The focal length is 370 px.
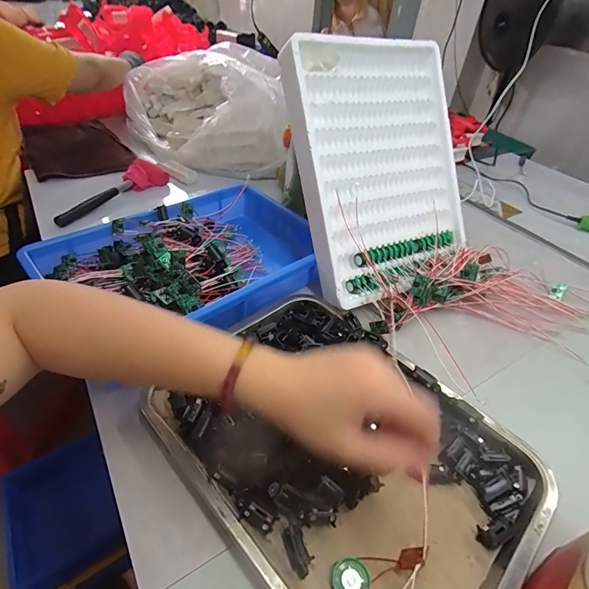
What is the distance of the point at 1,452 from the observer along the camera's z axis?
0.933 meters

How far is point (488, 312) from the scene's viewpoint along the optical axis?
53.4cm

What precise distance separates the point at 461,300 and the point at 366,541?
0.346m

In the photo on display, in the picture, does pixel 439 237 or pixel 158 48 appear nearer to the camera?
pixel 439 237

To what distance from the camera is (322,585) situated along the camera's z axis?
0.284 meters

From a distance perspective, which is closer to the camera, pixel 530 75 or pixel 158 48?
pixel 158 48

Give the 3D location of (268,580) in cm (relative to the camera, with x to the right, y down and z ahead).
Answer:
(-1.9, 20.9, 27.0)

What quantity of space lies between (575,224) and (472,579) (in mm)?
754

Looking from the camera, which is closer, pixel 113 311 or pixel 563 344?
pixel 113 311

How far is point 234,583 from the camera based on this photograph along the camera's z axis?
28.1cm

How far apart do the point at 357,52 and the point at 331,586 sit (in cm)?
59.3

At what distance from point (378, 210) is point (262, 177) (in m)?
0.347

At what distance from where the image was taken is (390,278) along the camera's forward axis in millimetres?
519

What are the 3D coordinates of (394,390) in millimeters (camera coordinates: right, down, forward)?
(65, 62, 241)

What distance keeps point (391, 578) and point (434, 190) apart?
49.2cm

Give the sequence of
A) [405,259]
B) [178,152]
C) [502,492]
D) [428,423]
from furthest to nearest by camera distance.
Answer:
[178,152], [405,259], [502,492], [428,423]

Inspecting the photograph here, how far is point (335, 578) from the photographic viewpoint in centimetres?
28.4

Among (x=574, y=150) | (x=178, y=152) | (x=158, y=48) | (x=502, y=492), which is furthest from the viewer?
(x=574, y=150)

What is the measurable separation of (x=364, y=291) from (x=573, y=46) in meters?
2.432

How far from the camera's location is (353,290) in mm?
516

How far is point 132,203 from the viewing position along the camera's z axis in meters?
0.727

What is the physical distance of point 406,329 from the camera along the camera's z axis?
49.7 centimetres

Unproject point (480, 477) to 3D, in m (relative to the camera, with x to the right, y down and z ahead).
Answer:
(0.173, 0.170, 0.343)
